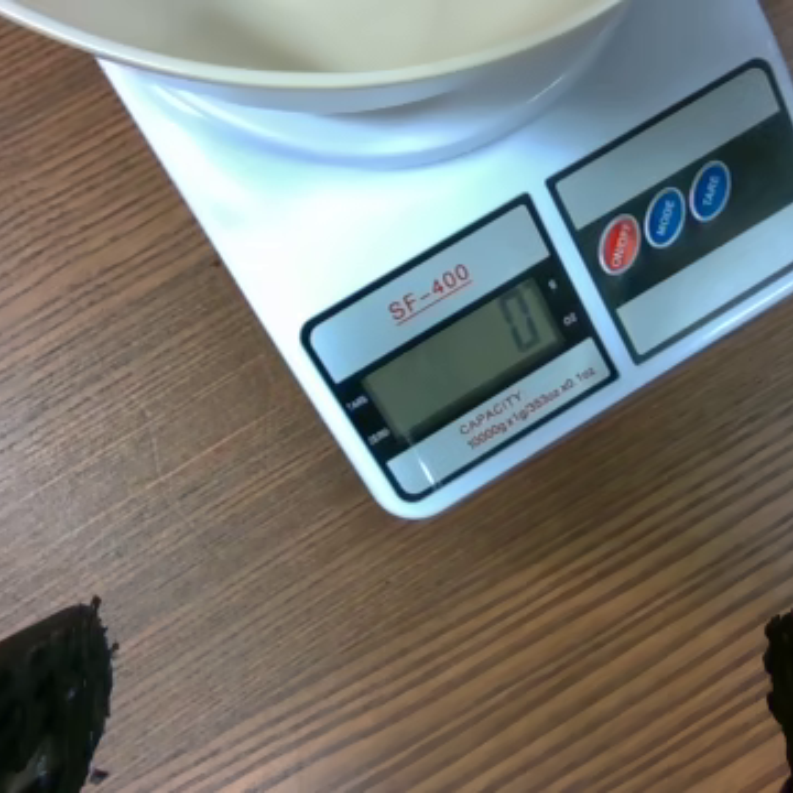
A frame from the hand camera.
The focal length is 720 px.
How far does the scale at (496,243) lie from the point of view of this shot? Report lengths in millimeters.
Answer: Around 181 mm.
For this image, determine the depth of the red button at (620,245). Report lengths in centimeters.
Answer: It's about 19 cm away.
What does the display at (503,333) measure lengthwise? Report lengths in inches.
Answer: Somewhere around 2 in.
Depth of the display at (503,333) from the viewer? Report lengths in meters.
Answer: Close to 0.19 m.
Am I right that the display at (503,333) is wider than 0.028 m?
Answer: nope
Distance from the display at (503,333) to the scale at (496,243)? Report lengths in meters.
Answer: Somewhere around 0.02 m.
